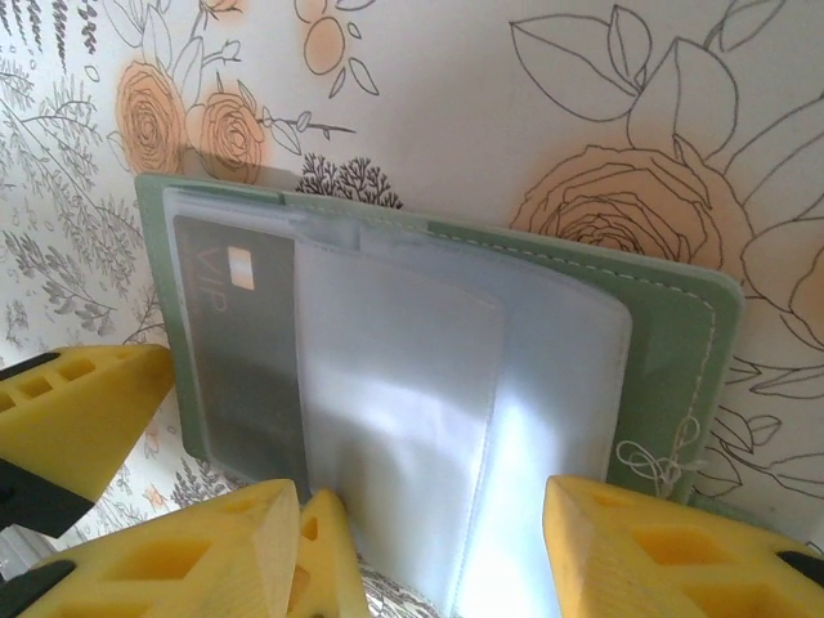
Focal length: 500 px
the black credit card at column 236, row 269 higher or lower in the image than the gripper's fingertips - higher
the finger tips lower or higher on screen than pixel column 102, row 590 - higher
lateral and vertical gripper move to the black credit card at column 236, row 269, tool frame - left by 4.9 cm; up by 2.4 cm
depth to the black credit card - 13.5 cm
